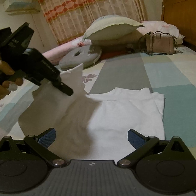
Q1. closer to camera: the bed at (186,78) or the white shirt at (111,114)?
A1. the white shirt

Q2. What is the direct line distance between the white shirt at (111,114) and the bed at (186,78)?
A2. 34.2 centimeters

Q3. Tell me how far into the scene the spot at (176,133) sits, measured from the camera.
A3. 19.6 centimeters

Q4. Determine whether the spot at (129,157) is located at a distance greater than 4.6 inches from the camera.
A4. no

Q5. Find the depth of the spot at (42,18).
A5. 213.9 centimeters

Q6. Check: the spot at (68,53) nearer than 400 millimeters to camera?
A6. no

